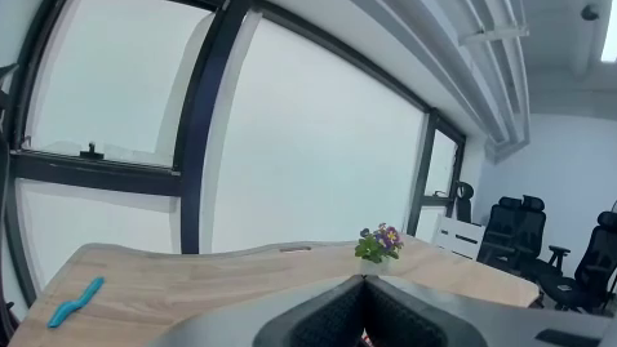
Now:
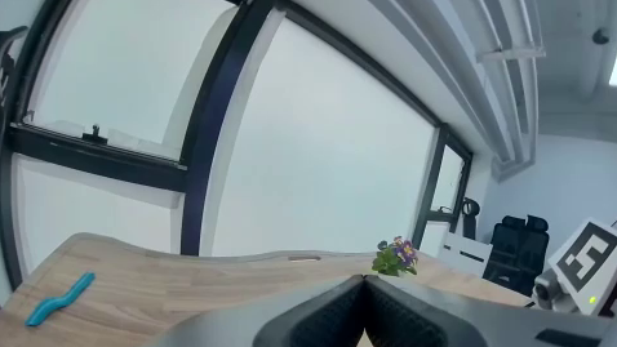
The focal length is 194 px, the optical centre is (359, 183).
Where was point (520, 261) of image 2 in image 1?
[518, 241]
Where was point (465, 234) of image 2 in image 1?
[459, 217]
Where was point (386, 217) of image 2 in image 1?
[379, 205]
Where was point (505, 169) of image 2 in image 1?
[500, 150]
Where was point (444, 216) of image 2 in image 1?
[440, 200]
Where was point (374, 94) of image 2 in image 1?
[359, 85]
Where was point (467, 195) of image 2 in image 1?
[461, 178]
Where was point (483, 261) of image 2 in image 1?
[477, 243]
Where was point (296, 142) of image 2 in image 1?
[283, 139]
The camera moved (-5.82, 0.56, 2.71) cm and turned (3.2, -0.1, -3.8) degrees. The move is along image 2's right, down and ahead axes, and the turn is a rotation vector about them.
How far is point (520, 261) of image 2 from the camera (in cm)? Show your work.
Same point in image 1: (518, 241)
Lens distortion: too large to triangulate
Depth by eye ≈ 184.9 cm
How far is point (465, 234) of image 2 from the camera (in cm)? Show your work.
Same point in image 1: (459, 217)
Lens distortion: too large to triangulate
Depth by eye ≈ 146.1 cm
